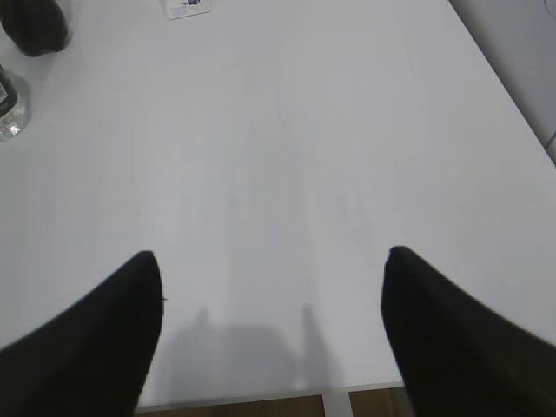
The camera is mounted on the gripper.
* **the spot at x=412, y=375 depth from viewpoint:** 10.3 cm
* **depth to the spot at x=116, y=314:** 8.9 cm
* **camera-to-spot at x=82, y=307 distance:** 8.8 cm
* **which nearer the spot at x=154, y=341 or the spot at x=501, y=348:** The spot at x=501, y=348
* **the spot at x=447, y=373 depth:** 8.4 cm
